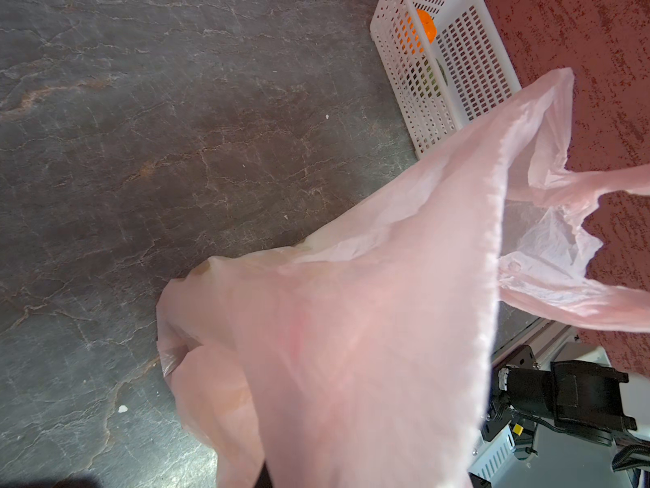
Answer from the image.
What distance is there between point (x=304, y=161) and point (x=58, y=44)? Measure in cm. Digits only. 29.1
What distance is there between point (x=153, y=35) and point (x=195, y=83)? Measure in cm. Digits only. 7.0
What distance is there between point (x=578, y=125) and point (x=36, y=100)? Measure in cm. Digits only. 87.7
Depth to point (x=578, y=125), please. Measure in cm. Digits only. 60.5
